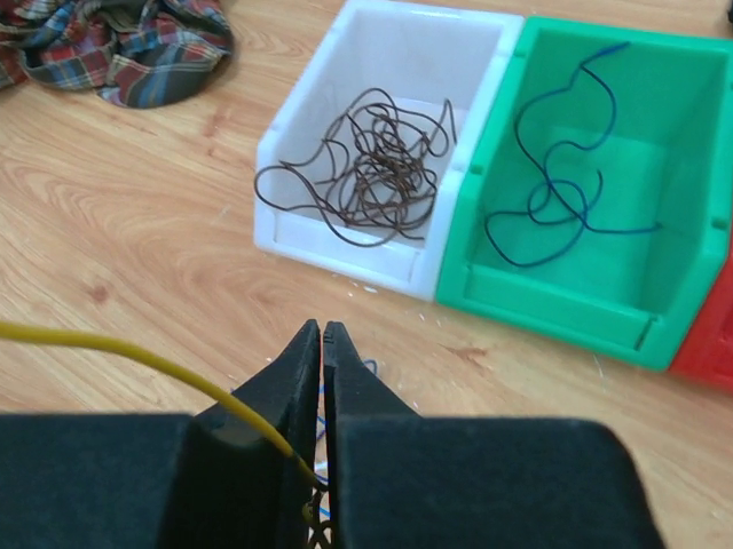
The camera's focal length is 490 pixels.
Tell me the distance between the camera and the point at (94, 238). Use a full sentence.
The camera is separated from the point at (94, 238) by 14.7 inches.

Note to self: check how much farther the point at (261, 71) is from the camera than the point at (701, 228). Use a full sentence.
From the viewpoint, the point at (261, 71) is farther than the point at (701, 228) by approximately 7.9 inches.

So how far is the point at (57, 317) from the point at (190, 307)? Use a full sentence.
A straight line from the point at (57, 317) to the point at (190, 307) would be 4.0 inches long.

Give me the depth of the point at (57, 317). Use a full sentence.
By my estimate, the point at (57, 317) is 13.5 inches from the camera.

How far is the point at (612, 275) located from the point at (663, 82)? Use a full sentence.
The straight-line distance between the point at (612, 275) and the point at (663, 82) is 4.7 inches.

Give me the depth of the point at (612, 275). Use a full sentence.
The point at (612, 275) appears at a camera distance of 12.0 inches.

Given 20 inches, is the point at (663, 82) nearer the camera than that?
Yes

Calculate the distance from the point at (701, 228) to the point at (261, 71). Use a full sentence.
The point at (261, 71) lies at a distance from the point at (701, 228) of about 14.1 inches.

